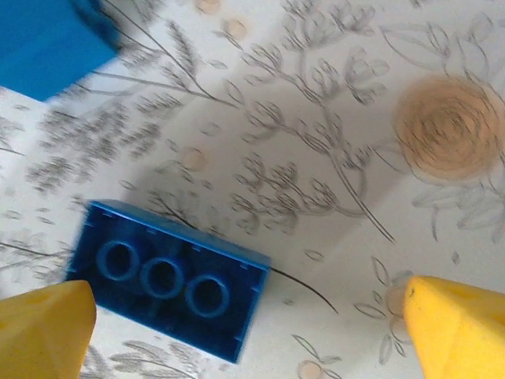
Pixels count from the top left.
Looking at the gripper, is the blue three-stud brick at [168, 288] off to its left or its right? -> left
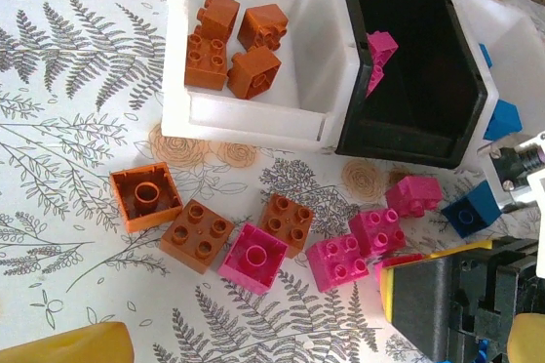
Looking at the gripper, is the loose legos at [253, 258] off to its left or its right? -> left
